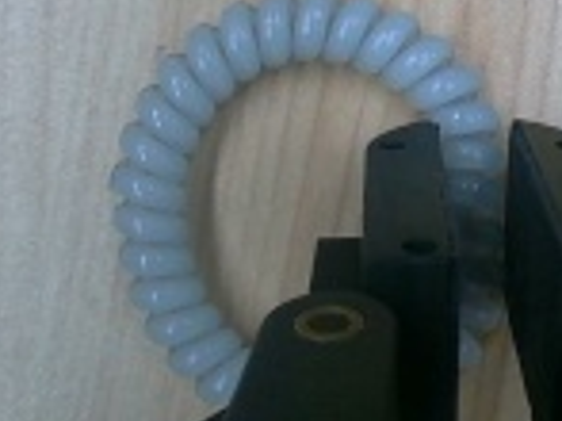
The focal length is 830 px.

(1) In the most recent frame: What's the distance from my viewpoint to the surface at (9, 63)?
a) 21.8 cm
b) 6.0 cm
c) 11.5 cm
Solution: c
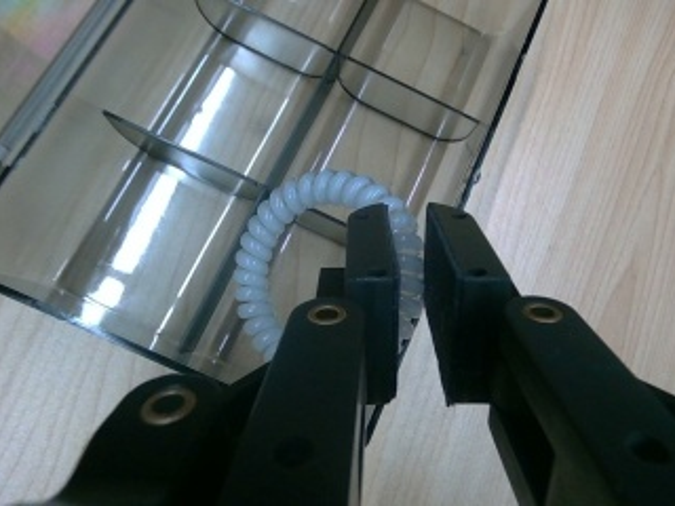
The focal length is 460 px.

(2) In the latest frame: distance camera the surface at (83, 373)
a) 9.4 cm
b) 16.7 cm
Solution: b
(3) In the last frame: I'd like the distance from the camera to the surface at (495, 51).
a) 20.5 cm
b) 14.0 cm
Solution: a
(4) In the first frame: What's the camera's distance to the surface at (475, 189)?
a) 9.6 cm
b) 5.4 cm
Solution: a
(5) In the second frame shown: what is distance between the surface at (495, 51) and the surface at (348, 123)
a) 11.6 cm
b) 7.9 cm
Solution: b
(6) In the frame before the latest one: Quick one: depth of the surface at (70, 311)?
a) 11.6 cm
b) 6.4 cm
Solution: a
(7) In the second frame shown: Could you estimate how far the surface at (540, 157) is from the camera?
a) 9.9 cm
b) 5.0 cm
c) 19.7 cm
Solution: c
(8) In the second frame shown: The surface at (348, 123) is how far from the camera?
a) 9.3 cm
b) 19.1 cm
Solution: b
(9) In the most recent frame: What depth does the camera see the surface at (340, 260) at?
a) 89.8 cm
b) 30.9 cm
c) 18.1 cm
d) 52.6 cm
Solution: c
